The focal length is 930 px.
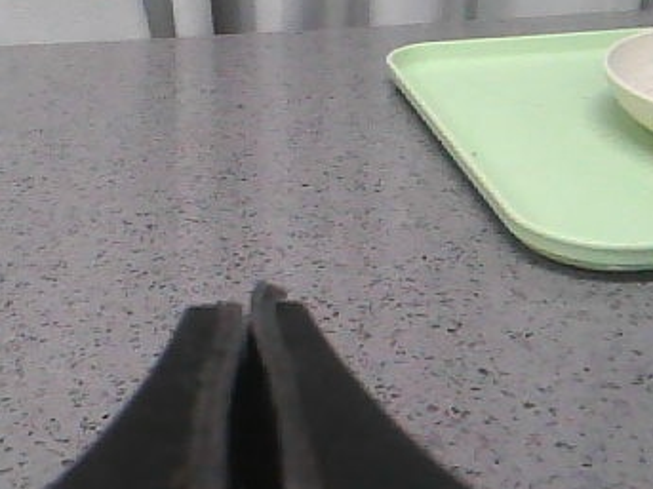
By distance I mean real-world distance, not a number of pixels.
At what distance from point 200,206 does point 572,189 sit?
0.152 m

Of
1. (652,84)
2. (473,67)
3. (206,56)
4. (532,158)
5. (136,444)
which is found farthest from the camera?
(206,56)

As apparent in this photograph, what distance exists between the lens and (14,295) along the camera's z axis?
0.318 m

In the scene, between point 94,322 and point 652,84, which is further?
point 652,84

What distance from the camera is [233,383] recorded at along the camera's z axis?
3.91 inches

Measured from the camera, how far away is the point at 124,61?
0.584 metres

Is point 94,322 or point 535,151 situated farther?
point 535,151

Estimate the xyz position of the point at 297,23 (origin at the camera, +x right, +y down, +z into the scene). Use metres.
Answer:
(-0.020, -0.156, 0.649)

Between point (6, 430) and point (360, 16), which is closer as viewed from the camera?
point (6, 430)

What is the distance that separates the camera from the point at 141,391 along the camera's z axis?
0.094m

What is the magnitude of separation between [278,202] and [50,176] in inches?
4.35

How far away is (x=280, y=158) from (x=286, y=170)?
1.4 centimetres

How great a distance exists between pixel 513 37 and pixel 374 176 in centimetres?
25.8

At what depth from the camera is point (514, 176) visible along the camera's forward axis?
406mm

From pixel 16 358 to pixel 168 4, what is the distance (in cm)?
39.8

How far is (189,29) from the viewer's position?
2.041 feet

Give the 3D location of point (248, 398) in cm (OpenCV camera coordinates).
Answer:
(-0.9, 1.7, 10.7)

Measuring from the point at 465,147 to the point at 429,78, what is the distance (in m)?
0.110

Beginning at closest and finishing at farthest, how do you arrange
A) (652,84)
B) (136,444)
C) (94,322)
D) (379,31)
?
(136,444) → (94,322) → (652,84) → (379,31)

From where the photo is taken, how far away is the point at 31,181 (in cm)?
40.9

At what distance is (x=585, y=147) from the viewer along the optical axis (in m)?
0.435

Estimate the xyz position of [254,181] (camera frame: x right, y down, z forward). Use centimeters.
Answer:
(-3.2, -2.7, 40.7)

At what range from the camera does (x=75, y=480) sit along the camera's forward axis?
0.248 feet
